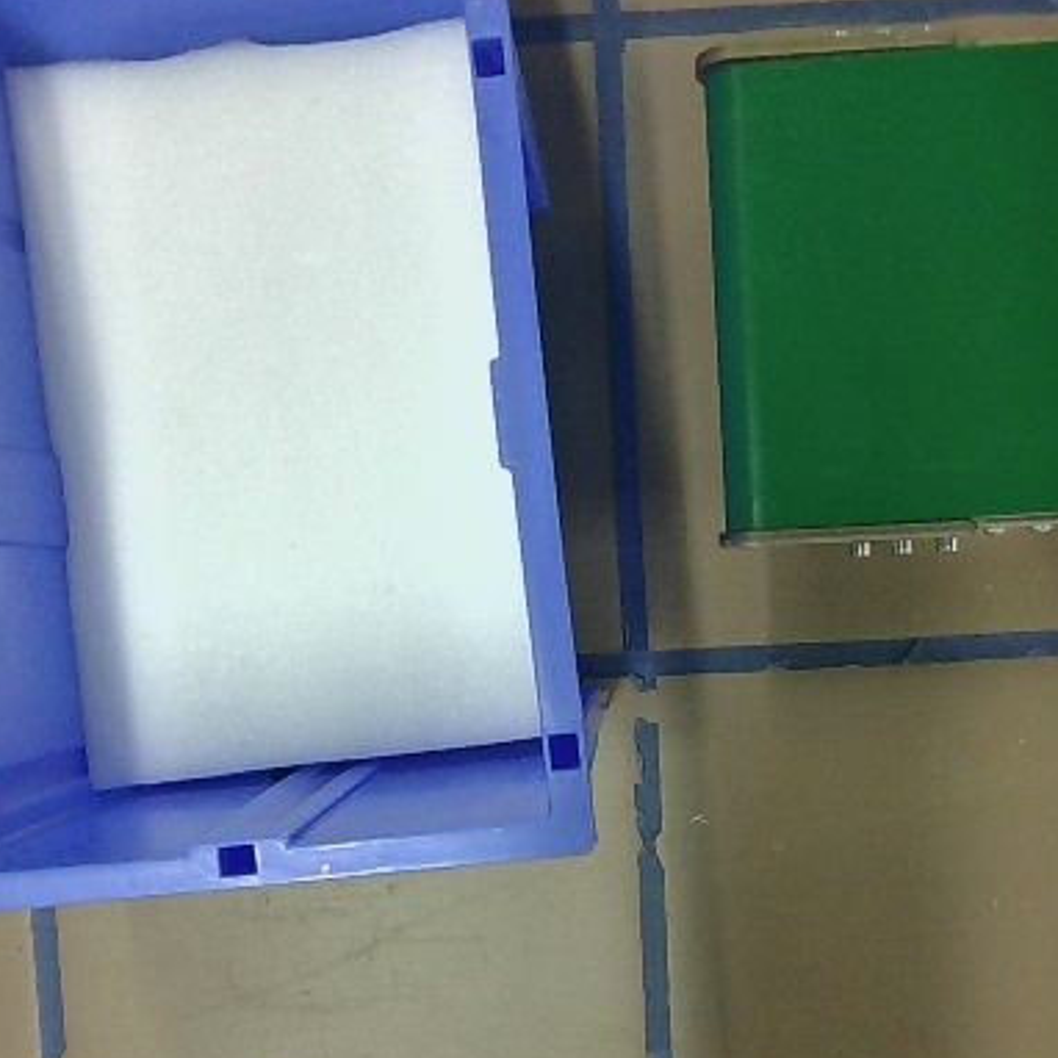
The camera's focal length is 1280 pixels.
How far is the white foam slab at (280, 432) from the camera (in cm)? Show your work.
Actual size ≈ 25.2 cm
Edges: (235, 44), (318, 759)
Size in the image = √((318 - 235)² + (759 - 44)²) = 720 px
Distance from the camera = focal length × actual size / size in the image = 1280 × 25.2 / 720 = 44.8 cm
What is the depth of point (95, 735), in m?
0.458
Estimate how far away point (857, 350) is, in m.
0.413
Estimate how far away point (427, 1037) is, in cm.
50.4
